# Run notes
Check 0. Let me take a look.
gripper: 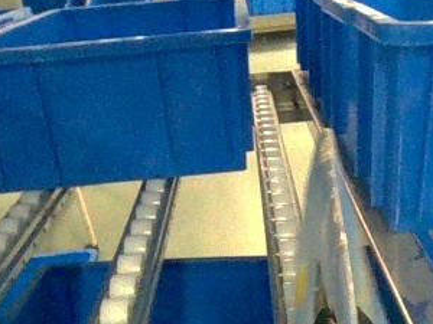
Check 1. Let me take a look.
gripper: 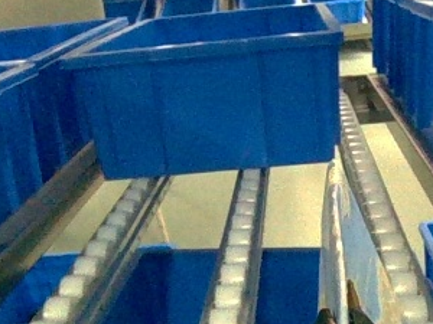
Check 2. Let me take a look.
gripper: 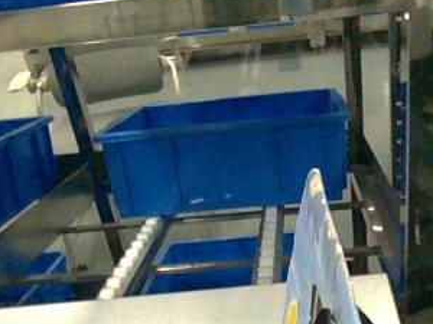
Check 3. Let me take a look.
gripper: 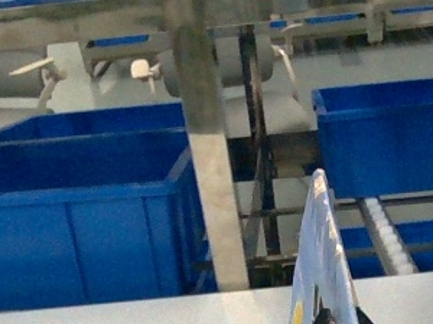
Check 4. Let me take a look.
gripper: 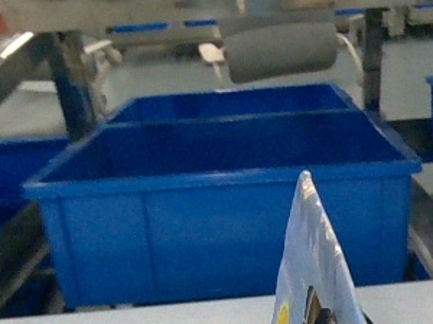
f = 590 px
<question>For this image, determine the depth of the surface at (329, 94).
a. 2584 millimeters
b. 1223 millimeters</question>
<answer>b. 1223 millimeters</answer>
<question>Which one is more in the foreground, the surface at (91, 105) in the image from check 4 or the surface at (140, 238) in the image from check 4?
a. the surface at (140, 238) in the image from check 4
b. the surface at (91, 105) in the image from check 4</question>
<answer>a. the surface at (140, 238) in the image from check 4</answer>
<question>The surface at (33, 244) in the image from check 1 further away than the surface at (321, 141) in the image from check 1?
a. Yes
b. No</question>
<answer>b. No</answer>
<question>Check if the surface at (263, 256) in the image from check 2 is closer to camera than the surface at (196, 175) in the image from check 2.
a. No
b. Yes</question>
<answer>b. Yes</answer>
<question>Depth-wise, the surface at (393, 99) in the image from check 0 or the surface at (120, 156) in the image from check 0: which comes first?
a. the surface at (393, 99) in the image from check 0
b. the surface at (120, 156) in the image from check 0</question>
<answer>a. the surface at (393, 99) in the image from check 0</answer>
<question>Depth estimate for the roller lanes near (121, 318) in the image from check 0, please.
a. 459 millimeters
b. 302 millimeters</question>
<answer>a. 459 millimeters</answer>
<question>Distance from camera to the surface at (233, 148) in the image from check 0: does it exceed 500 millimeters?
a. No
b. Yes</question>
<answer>b. Yes</answer>
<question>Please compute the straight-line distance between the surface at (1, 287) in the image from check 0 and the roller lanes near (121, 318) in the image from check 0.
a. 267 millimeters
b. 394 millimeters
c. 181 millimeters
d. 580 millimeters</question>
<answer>c. 181 millimeters</answer>
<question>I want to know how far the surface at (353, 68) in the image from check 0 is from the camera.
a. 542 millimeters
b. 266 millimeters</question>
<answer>a. 542 millimeters</answer>
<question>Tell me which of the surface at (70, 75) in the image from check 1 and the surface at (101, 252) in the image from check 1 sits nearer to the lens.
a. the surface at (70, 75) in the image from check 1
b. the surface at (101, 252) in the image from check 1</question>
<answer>b. the surface at (101, 252) in the image from check 1</answer>
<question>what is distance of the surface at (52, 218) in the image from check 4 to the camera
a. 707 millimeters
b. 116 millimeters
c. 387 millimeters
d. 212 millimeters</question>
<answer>a. 707 millimeters</answer>
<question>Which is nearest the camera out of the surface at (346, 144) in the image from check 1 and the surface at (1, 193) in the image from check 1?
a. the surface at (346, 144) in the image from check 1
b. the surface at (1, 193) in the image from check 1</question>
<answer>b. the surface at (1, 193) in the image from check 1</answer>
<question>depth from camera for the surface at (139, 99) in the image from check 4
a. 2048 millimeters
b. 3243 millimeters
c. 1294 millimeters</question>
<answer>c. 1294 millimeters</answer>
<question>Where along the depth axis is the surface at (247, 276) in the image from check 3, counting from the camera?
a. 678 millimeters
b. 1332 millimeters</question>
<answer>a. 678 millimeters</answer>
